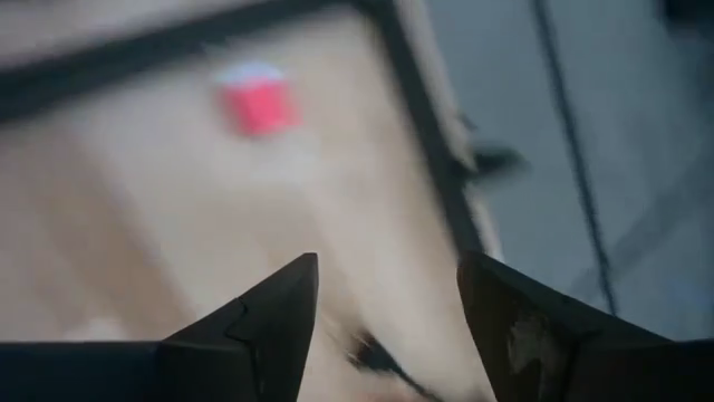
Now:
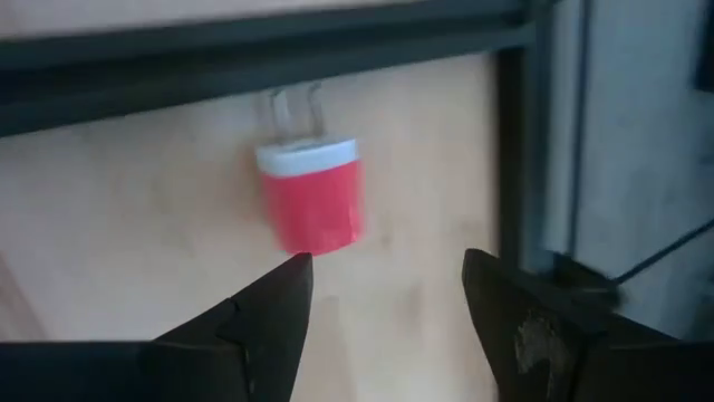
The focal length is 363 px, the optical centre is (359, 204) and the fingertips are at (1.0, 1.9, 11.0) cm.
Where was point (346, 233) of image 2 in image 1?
[285, 119]
